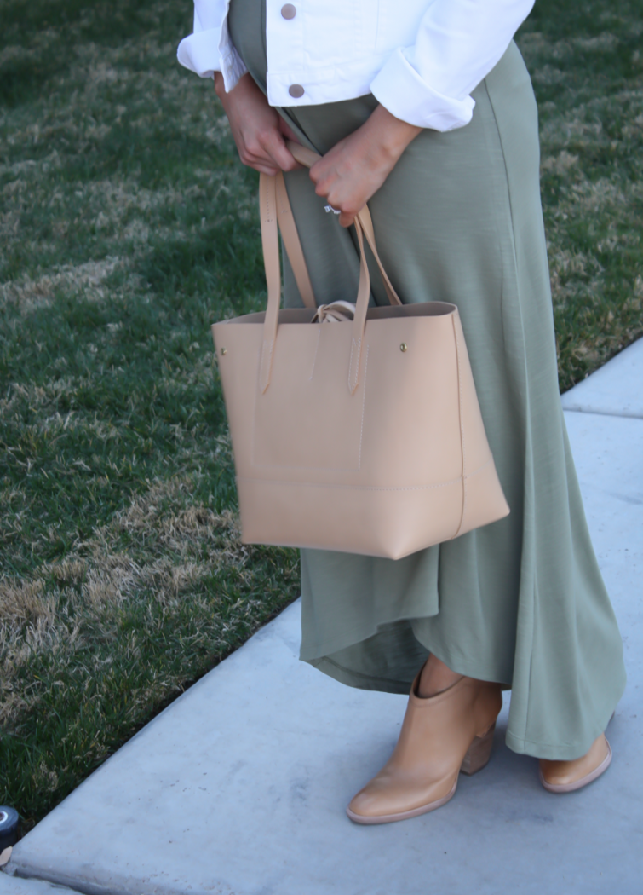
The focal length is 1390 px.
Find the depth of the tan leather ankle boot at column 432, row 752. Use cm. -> Around 186.3 cm.
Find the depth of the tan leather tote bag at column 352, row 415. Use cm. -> Around 163.2 cm.
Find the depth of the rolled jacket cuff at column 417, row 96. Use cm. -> Around 154.6 cm.
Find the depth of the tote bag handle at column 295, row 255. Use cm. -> Around 179.7 cm.
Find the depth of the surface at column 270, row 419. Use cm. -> Around 169.6 cm.
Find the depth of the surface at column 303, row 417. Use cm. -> Around 166.9 cm.
